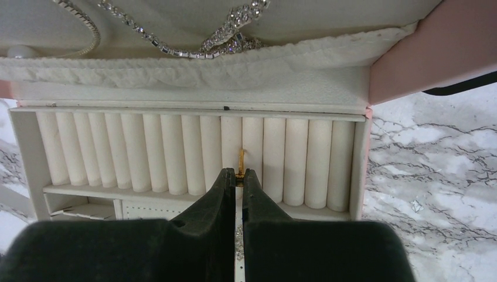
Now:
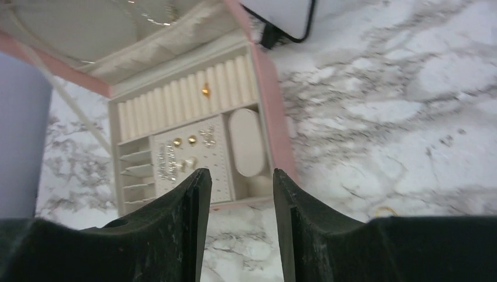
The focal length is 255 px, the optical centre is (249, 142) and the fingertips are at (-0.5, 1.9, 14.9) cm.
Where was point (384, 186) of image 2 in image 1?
out of view
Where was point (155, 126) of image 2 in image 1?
[123, 176]
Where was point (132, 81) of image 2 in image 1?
[75, 89]
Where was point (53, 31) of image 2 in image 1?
out of view
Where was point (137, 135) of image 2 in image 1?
[85, 182]
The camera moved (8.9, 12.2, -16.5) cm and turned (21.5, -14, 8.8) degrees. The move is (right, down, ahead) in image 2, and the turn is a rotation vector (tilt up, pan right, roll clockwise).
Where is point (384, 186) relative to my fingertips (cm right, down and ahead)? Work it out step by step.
In image 1: out of view, so can't triangulate
Estimated depth ~ 28.3 cm
Right of the camera = (x - centre x) * depth / focal length = (384 - 249) * 28.3 / 255 = 15.0 cm
Down from the camera = (y - centre y) * depth / focal length = (186 - 142) * 28.3 / 255 = 4.9 cm
From the fingertips = (right, down, depth) - fingertips = (15.0, 4.9, 28.3) - (-0.5, 1.9, 14.9) = (15.5, 3.0, 13.4) cm
Would the fingertips close on that exact spot? no
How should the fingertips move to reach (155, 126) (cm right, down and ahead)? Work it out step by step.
In image 1: (123, 176)
Lens distortion: small
With the camera's turn undone = (123, 176) rotated by (-21.5, 14, -8.8) degrees = (196, 292)
Disparity in y = 292 - 126 = 166 px
Pixels from centre = 292 - 142 = 150 px
Depth = (focal length * move down - pixels from centre * move ahead) / disparity = (255 * 12.2 - 150 * (-16.5)) / 166 = (3111 - (-2475)) / 166 = 5586 / 166 = 33.7 cm
Right of the camera = (x - centre x) * depth / focal length = (155 - 249) * 33.7 / 255 = -12.4 cm
Down from the camera = (y - centre y) * depth / focal length = (126 - 142) * 33.7 / 255 = -2.1 cm
From the fingertips = (right, down, depth) - fingertips = (-12.4, -2.1, 33.7) - (-0.5, 1.9, 14.9) = (-11.9, -4.0, 18.8) cm
Would the fingertips close on that exact spot? no
